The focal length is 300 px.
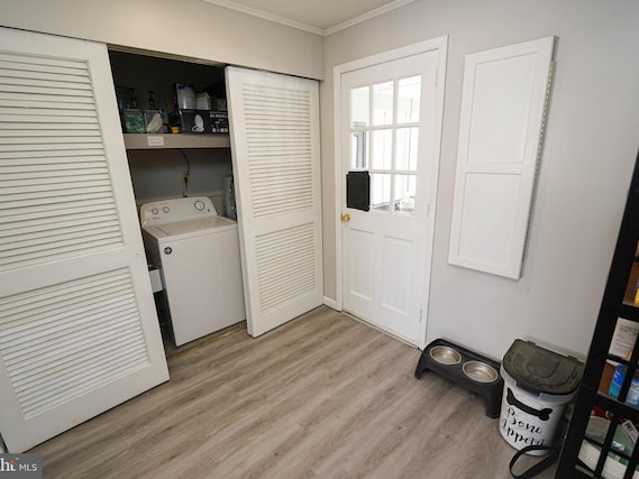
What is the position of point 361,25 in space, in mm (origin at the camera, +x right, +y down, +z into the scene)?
(293, -1508, 2121)

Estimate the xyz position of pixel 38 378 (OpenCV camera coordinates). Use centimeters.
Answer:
(-144, 72, 158)

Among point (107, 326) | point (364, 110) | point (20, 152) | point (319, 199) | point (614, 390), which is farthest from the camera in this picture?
point (319, 199)

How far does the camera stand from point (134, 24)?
1570 mm

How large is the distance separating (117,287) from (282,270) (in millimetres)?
1182

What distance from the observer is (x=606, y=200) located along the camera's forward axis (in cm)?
135

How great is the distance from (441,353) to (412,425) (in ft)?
1.72

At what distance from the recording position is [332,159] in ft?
8.30

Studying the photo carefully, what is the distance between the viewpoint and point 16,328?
4.88 feet

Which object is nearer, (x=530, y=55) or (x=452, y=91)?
(x=530, y=55)

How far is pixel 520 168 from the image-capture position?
156 cm

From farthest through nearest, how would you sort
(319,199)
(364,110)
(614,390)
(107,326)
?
1. (319,199)
2. (364,110)
3. (107,326)
4. (614,390)

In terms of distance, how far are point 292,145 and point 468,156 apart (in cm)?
130

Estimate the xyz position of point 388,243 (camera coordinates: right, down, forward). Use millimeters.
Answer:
(527, 34, 2313)

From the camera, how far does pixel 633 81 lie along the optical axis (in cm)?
123

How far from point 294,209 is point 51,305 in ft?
5.36

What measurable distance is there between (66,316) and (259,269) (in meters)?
1.19

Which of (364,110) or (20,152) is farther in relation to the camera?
(364,110)

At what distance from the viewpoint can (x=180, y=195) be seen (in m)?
2.78

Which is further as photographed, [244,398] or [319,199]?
[319,199]

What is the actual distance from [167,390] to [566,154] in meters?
2.62

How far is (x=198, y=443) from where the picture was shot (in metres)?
1.59

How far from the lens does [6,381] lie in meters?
1.49
